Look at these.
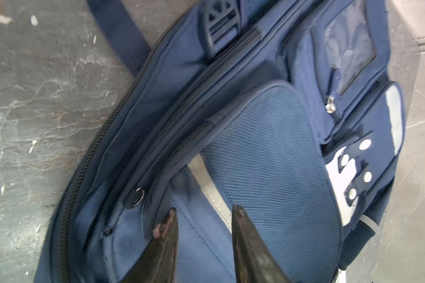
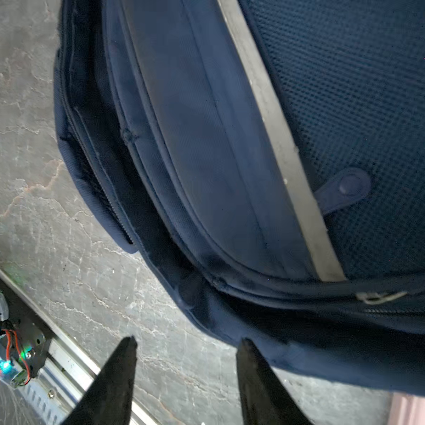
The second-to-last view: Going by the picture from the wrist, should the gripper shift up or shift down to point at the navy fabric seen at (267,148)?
up
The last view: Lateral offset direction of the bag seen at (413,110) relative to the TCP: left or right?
right
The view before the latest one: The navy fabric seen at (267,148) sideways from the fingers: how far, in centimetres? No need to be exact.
5 to the right
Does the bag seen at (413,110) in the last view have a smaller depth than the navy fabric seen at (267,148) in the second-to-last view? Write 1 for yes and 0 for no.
1
